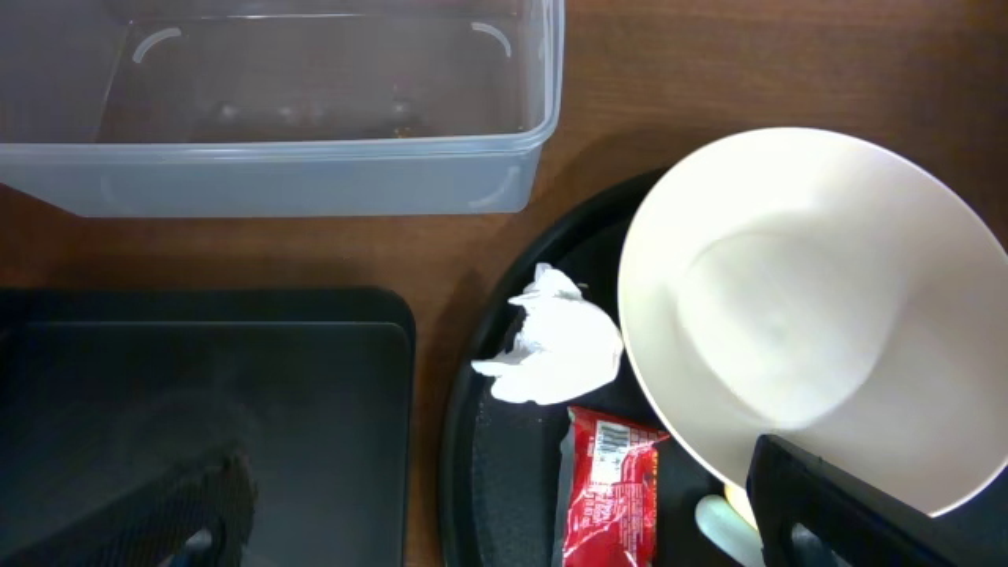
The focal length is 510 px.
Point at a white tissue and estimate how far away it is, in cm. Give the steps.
Location: (561, 361)
Edges: (510, 401), (590, 304)
Size in pixels = sqrt((590 - 510)^2 + (401 - 304)^2) = 126 px
Actual size: about 6.6 cm
Distance = focal length * actual size / size in pixels = 510 * 6.6 / 126 = 26.7 cm
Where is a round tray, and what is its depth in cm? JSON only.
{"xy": [501, 435], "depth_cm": 28.1}
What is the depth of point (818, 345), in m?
0.295
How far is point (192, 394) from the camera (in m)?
0.291
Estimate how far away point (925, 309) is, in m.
0.278
